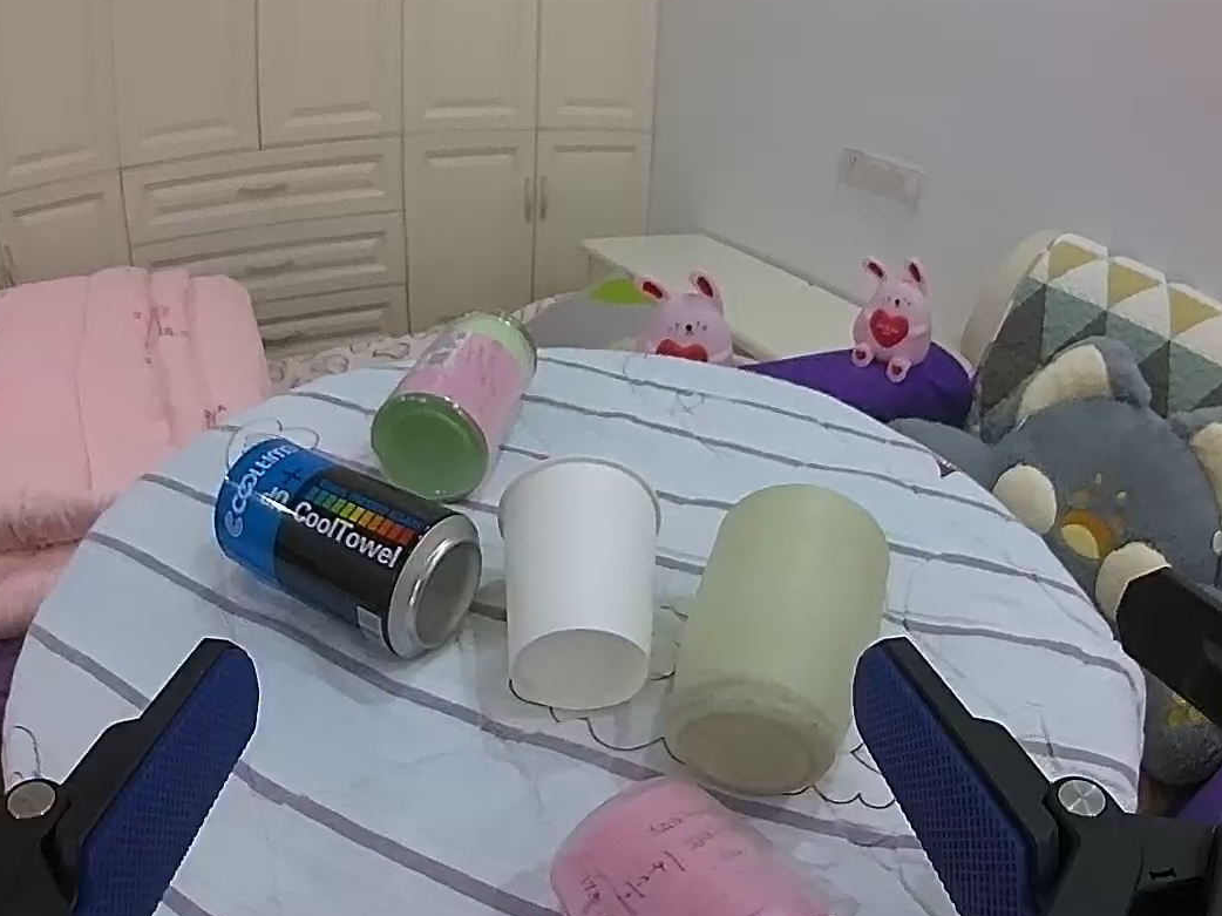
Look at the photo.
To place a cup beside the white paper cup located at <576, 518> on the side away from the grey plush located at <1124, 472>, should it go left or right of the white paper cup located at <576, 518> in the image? Left
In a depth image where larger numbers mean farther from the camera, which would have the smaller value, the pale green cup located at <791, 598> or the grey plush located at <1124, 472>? The pale green cup
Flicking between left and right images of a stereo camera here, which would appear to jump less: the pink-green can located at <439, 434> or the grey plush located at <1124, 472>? The grey plush
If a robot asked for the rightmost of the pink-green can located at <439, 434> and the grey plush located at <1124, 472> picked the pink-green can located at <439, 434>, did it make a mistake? Yes
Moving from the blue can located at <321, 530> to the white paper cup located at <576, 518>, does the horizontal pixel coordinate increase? Yes
